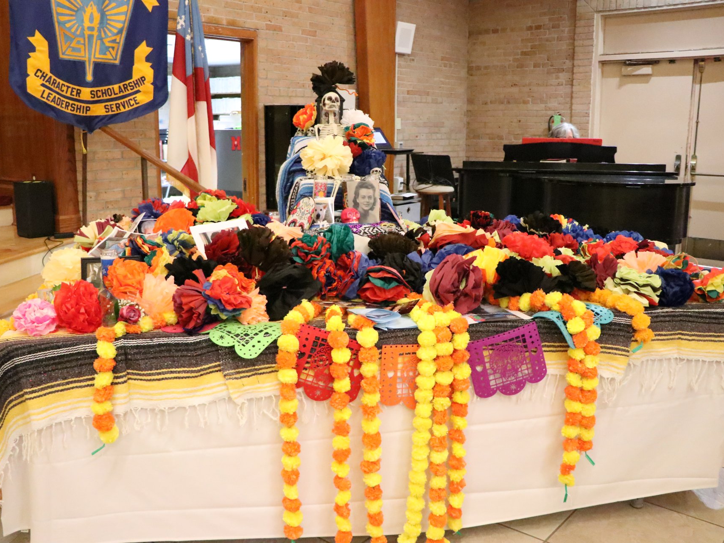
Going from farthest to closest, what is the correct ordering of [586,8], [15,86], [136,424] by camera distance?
[586,8]
[15,86]
[136,424]

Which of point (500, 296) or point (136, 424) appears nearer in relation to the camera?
point (136, 424)

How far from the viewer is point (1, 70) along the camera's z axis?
5.09 m

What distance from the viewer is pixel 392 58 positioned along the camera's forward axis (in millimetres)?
8067

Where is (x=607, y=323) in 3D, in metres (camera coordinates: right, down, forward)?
(0.85, 0.18, 2.29)

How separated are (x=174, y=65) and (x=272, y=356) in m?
3.99

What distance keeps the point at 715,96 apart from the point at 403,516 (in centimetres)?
778

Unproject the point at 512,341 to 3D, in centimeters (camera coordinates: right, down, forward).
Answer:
(51, 24, 225)

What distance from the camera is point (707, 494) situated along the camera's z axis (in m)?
2.70

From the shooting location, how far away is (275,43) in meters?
6.91

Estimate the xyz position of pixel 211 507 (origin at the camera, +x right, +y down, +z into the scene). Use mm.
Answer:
(-498, 780, 2185)

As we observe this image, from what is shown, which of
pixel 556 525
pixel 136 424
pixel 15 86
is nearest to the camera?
pixel 136 424

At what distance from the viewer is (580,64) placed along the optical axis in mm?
8724

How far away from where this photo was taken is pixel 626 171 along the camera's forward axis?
5.60m

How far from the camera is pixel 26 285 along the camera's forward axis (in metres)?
4.01

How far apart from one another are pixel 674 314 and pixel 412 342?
0.99 m

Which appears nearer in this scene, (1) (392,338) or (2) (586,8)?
(1) (392,338)

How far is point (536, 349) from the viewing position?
227cm

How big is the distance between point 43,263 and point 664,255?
367 centimetres

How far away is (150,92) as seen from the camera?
5.04 meters

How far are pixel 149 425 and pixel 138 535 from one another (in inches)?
15.9

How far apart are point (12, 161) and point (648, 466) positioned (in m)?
5.03

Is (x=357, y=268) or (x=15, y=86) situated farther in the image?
(x=15, y=86)
